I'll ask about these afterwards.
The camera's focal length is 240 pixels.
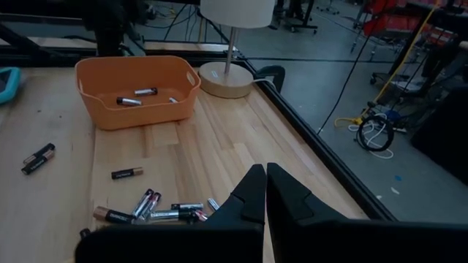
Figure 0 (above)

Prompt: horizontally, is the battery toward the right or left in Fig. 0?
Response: left

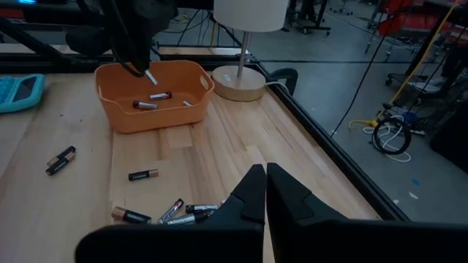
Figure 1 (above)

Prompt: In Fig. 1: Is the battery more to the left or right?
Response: left

